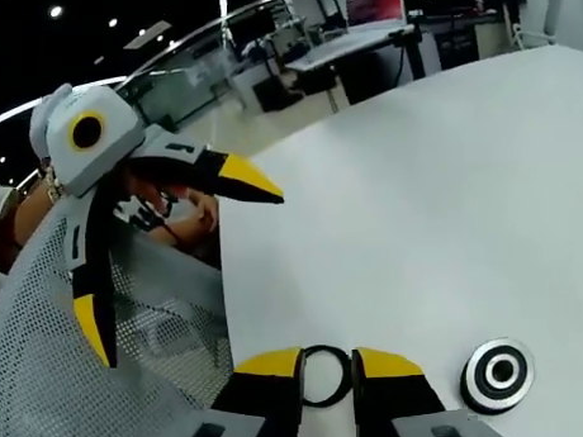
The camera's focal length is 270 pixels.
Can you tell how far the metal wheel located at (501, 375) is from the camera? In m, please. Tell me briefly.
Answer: The camera sees the metal wheel located at (501, 375) at a depth of 0.087 m.
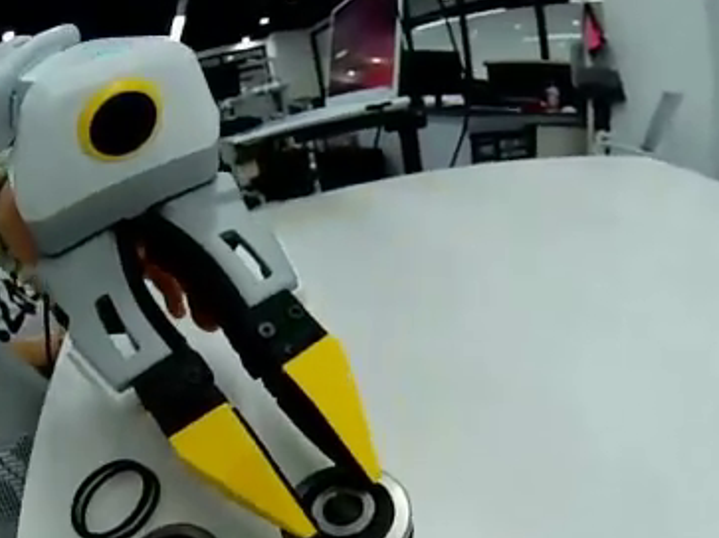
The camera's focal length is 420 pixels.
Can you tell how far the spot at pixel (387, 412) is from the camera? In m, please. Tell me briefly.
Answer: The camera sees the spot at pixel (387, 412) at a depth of 0.174 m.
